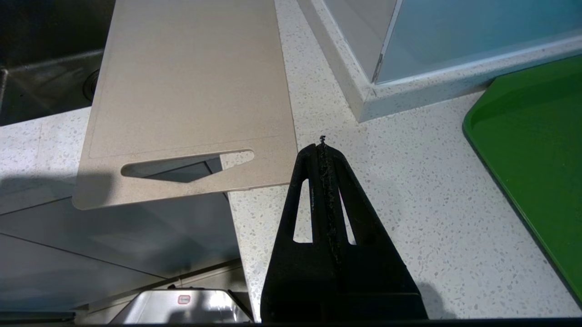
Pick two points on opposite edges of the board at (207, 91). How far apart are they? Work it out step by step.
Physical size ≈ 25.5 cm
Endpoints: (92, 106), (286, 81)
Size in the image = √((286 − 92)² + (106 − 81)²) = 196 px
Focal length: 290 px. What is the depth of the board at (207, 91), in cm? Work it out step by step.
Depth = focal length × physical size / size in the image = 290 × 25.5 / 196 = 37.7 cm
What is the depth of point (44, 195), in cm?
34.6
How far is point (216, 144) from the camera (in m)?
0.348
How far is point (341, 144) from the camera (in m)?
0.346
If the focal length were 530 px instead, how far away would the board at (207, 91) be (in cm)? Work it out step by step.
Depth = focal length × physical size / size in the image = 530 × 25.5 / 196 = 69.0 cm
